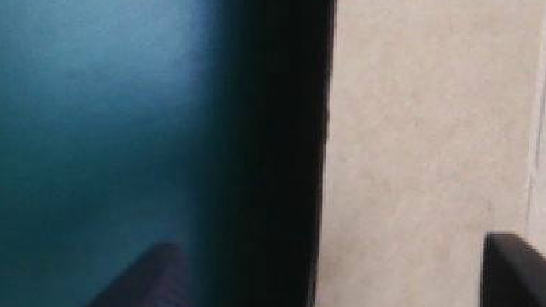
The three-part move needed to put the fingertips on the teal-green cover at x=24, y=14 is 6 centimetres left, 4 centimetres up and 4 centimetres forward.
